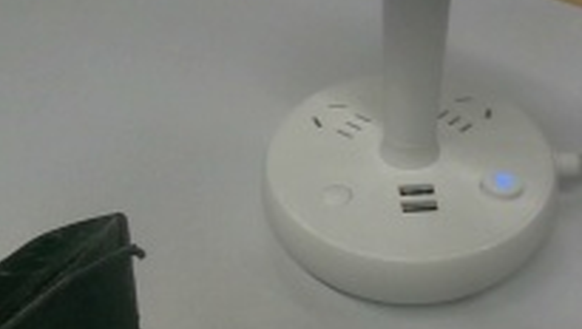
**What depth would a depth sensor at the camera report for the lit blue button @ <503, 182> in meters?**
0.221 m

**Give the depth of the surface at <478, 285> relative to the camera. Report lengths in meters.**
0.210 m

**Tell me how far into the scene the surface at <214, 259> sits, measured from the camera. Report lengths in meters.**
0.250 m

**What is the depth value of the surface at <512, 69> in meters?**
0.331 m

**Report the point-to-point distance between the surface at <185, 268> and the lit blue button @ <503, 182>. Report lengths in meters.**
0.127 m

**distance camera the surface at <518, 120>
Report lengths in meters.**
0.252 m

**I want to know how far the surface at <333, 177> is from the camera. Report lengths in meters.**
0.236 m

